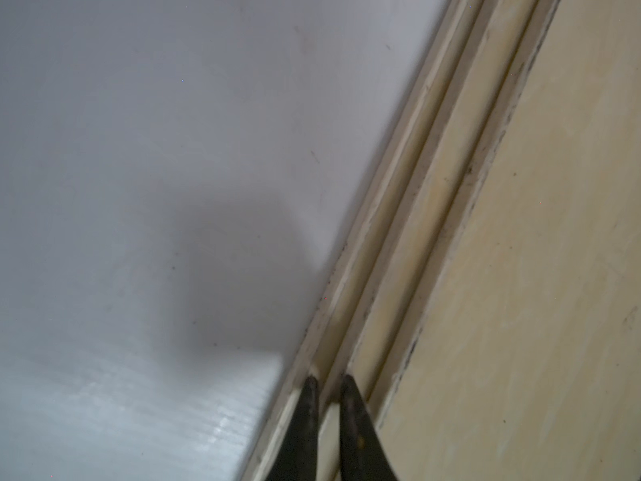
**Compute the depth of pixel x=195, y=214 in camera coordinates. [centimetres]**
8.7

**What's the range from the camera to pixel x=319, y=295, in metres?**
0.107

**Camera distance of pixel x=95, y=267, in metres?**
0.079

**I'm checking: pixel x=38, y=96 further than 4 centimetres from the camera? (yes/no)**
Yes.

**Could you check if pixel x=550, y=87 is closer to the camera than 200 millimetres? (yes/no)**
Yes.

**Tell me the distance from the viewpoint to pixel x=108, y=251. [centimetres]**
8.0

